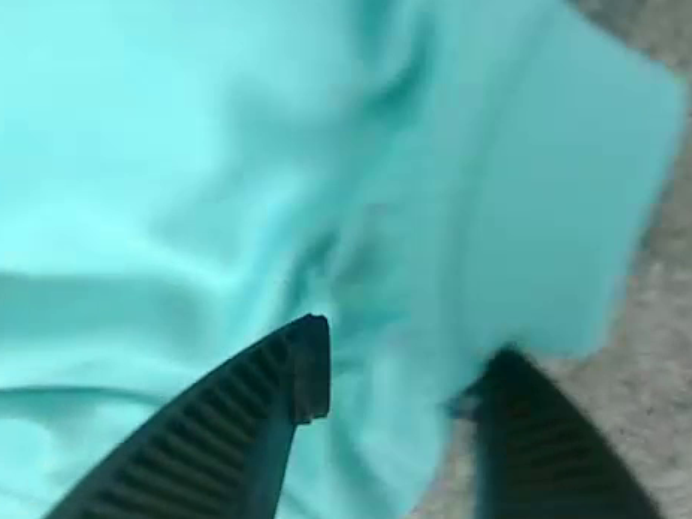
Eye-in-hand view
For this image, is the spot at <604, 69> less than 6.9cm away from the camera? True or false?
false
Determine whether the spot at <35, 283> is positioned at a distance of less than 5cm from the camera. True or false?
false
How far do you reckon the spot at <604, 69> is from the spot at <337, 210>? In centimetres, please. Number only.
4.9
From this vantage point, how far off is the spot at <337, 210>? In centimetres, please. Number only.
11.8
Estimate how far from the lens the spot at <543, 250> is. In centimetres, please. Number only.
11.5
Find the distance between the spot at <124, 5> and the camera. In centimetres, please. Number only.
10.0
